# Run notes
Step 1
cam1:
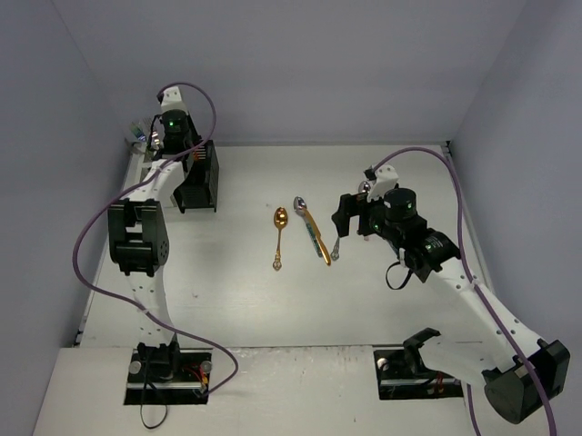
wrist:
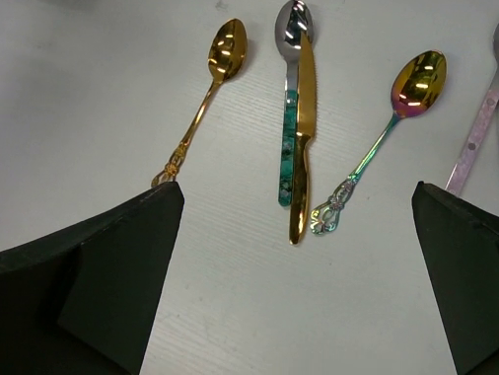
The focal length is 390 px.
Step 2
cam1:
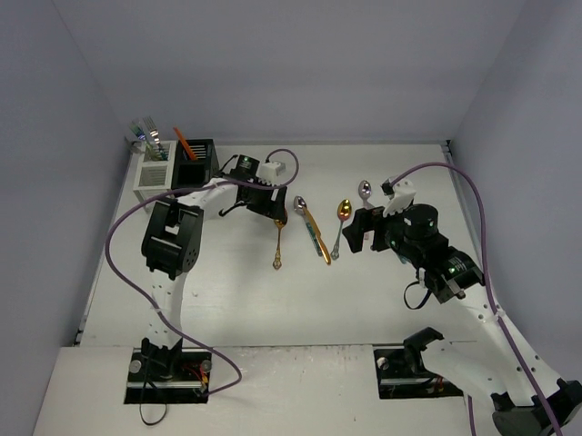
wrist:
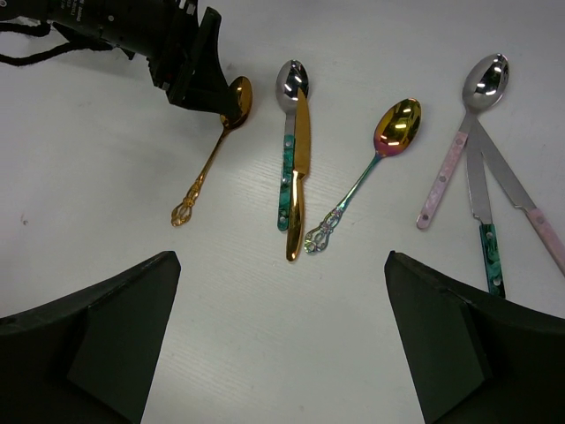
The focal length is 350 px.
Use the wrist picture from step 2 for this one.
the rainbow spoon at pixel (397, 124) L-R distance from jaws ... 13 centimetres to the right
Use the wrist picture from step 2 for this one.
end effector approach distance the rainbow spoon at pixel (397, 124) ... 23 centimetres
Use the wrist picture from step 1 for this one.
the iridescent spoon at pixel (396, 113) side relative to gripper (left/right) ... Right
